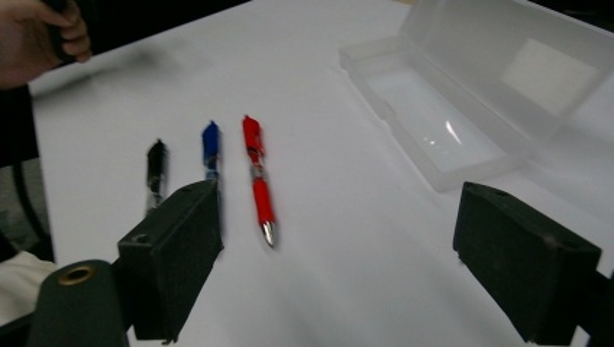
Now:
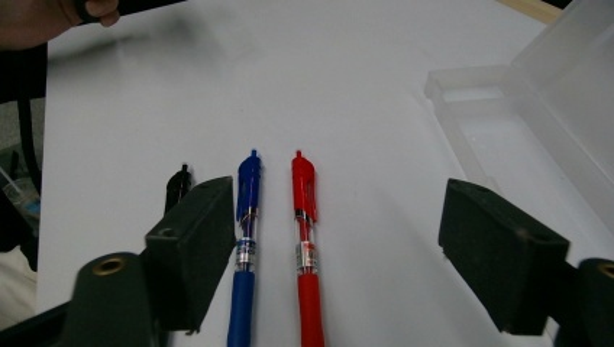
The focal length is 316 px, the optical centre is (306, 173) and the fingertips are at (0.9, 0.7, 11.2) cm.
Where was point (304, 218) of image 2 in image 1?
[254, 152]
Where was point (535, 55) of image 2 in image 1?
[411, 24]
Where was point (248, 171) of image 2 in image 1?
[209, 135]
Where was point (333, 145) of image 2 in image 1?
[272, 108]
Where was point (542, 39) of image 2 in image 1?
[413, 13]
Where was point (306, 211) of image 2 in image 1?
[254, 147]
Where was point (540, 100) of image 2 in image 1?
[421, 53]
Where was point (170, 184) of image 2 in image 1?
[150, 152]
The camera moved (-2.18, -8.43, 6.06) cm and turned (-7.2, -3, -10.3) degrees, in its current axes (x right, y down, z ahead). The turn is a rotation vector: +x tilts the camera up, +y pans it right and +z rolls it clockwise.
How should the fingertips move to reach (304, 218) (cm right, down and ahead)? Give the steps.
Same point in image 1: (254, 152)
Lens distortion: small
Without the rotation = (254, 152) rotated by (7.2, 3, 10.3) degrees = (278, 104)
Disparity in y = 104 − 218 = -114 px
Pixels from centre = 104 − 173 = -69 px
Depth = (focal length × move down − pixels from centre × move ahead) / disparity = (316 × (-8.43) − (-69) × 6.06) / (-114) = (-2663.88 − (-418.14)) / (-114) = -2245.74 / (-114) = 19.7 cm
Right of the camera = (x − centre x) × depth / focal length = (304 − 306) × 19.7 / 316 = -0.1 cm
Down from the camera = (y − centre y) × depth / focal length = (218 − 173) × 19.7 / 316 = 2.8 cm
Offset = (right, down, depth) − fingertips = (-0.1, 2.8, 19.7) − (0.9, 0.7, 11.2) = (-1.0, 2.1, 8.5) cm
If I closed now, would that point be between the fingertips? no
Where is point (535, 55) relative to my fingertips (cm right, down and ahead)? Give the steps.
Same point in image 1: (411, 24)
Lens distortion: small
Without the rotation = (411, 24) rotated by (7.2, 3, 10.3) degrees = (469, -6)
Disparity in x = 469 − 535 = -66 px
Pixels from centre = 469 − 306 = 163 px
Depth = (focal length × move right − pixels from centre × move ahead) / disparity = (316 × (-2.18) − 163 × 6.06) / (-66) = (-688.88 − 987.78) / (-66) = -1676.66 / (-66) = 25.4 cm
Right of the camera ≈ 18.6 cm
Down from the camera ≈ -9.6 cm
Offset = (right, down, depth) − fingertips = (18.6, -9.6, 25.4) − (0.9, 0.7, 11.2) = (17.7, -10.3, 14.2) cm
If I closed now, would that point be between the fingertips? no
